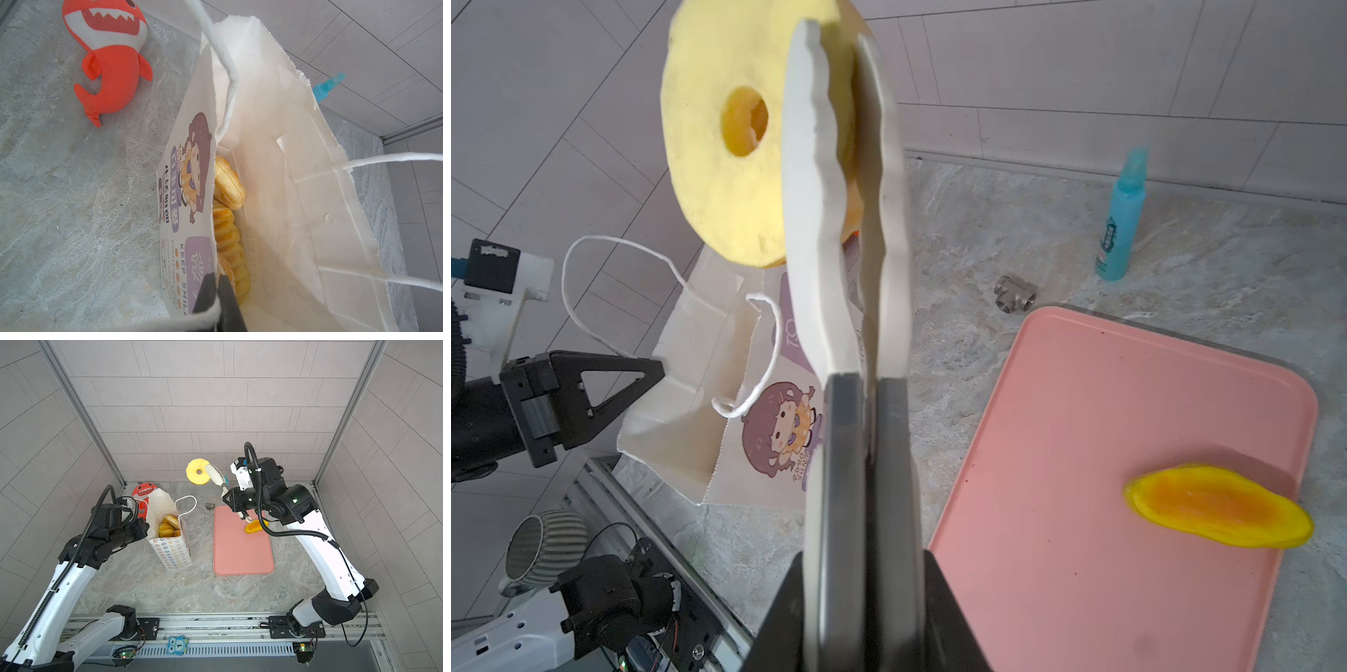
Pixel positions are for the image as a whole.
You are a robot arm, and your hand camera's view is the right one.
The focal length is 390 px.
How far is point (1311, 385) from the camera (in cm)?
37.2
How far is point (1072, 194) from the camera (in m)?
0.540
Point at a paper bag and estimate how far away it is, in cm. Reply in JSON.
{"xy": [688, 410], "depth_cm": 38.2}
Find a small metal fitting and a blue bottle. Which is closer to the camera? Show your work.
Small metal fitting: pixel (1015, 294), depth ~ 49.6 cm
Blue bottle: pixel (1121, 218), depth ~ 39.2 cm
Depths: 39.2 < 49.6
Closer to the camera: blue bottle
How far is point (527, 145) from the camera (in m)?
0.523
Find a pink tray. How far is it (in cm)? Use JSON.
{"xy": [1079, 458], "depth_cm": 42.0}
